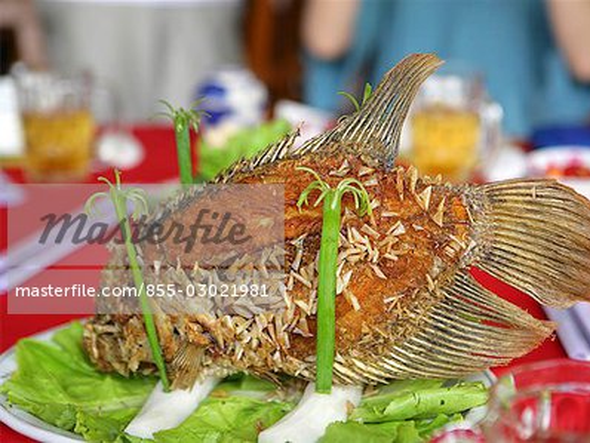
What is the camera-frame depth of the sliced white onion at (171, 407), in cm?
105.8
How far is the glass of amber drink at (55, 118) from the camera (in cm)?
178.5
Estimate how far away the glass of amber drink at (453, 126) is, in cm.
179.5
